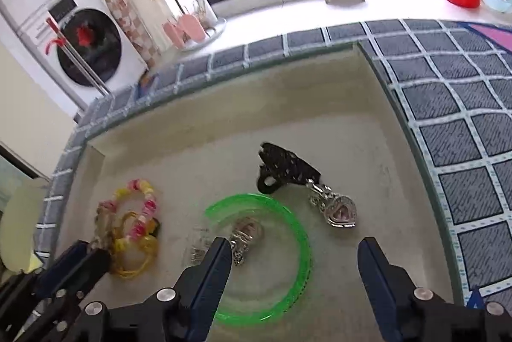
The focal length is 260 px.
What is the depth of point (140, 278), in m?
0.16
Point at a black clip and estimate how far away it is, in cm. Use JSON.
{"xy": [282, 165], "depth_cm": 14.7}
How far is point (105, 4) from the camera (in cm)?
103.6
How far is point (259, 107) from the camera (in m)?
0.20
